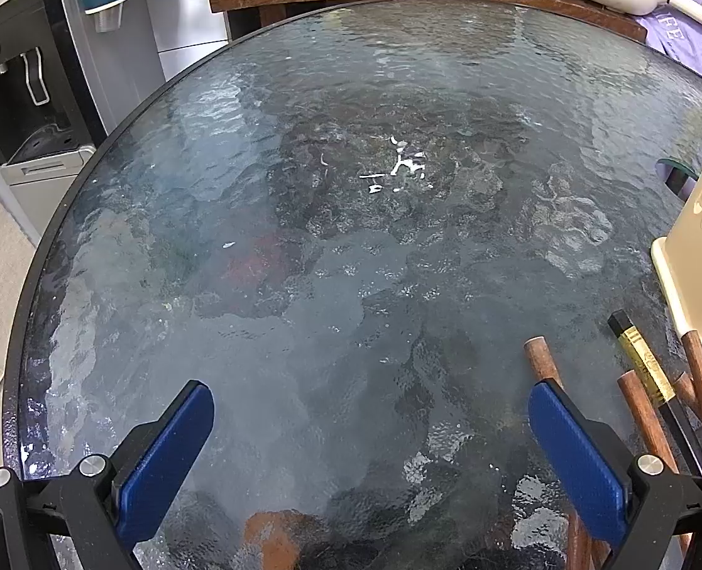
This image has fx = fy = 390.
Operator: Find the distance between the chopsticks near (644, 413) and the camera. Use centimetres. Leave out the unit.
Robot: 9.9
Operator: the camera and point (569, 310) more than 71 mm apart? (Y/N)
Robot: Y
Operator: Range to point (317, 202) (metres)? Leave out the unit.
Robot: 0.170
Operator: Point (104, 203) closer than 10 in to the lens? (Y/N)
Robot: Y
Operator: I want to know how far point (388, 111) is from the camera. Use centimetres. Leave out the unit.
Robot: 21.3
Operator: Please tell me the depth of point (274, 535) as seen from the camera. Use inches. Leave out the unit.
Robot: 3.8
